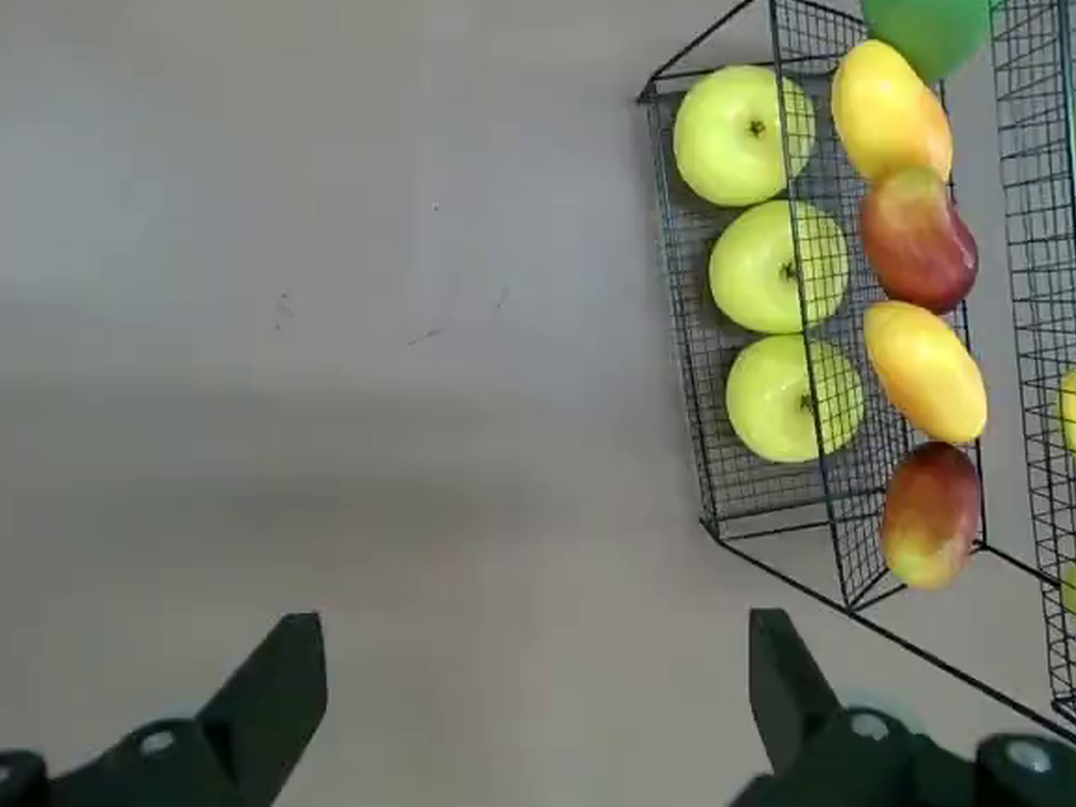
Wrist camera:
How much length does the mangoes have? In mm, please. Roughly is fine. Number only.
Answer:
114
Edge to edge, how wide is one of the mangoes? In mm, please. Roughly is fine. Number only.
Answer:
58
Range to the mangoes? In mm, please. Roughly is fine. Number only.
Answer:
464
